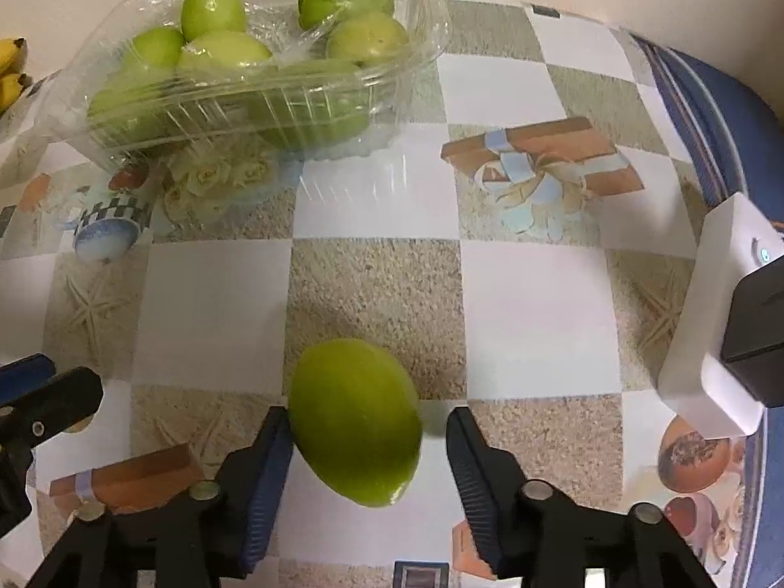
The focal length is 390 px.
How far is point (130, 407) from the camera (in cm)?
13.9
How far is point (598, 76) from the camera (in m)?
0.174
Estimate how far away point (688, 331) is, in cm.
12.4
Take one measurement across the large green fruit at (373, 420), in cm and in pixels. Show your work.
True span ~ 3.7 cm
Opposite edges: (292, 431), (418, 414)
Span in the image = sqrt((418 - 292)**2 + (431 - 414)**2) = 127 px
